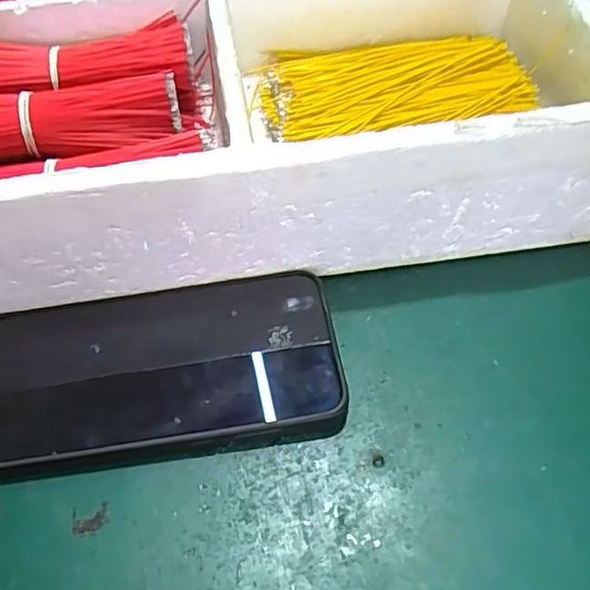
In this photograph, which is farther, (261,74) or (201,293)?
(261,74)

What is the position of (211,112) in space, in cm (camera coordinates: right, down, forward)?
(-4.6, -9.9, 33.4)

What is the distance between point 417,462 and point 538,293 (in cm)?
11.0

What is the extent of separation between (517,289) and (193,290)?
0.519 feet

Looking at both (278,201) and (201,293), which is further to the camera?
(201,293)

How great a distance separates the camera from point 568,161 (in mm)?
264

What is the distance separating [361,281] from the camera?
0.306 m

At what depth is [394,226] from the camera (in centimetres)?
28.0

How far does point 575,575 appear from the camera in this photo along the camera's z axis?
220 millimetres

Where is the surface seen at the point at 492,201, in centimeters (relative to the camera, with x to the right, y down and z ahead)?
(8.8, -4.1, 27.8)

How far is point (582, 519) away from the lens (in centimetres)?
23.3

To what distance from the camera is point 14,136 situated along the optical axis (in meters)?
0.295

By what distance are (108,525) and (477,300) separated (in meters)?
0.196

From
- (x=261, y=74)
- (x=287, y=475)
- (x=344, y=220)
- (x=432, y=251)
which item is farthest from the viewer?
(x=261, y=74)

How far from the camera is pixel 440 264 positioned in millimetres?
310

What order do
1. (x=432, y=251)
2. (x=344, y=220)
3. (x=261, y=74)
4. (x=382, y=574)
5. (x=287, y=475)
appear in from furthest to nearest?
(x=261, y=74)
(x=432, y=251)
(x=344, y=220)
(x=287, y=475)
(x=382, y=574)

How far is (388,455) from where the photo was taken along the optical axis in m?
0.250

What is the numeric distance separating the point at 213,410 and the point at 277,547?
6.0cm

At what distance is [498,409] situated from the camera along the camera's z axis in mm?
261

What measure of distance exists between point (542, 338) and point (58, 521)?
0.225 meters

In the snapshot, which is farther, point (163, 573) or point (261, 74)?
point (261, 74)

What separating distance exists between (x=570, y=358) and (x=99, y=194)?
21.5 centimetres

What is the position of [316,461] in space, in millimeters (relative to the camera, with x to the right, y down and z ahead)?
(9, 69, 248)
